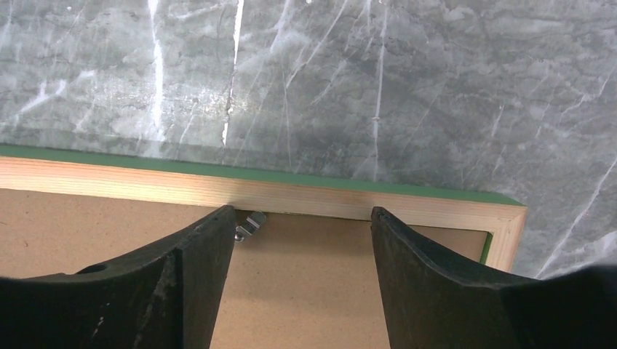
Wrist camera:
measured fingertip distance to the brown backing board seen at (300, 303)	0.063 m
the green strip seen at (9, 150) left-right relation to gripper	left
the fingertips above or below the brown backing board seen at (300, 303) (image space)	above
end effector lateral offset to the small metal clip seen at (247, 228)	0.027 m left
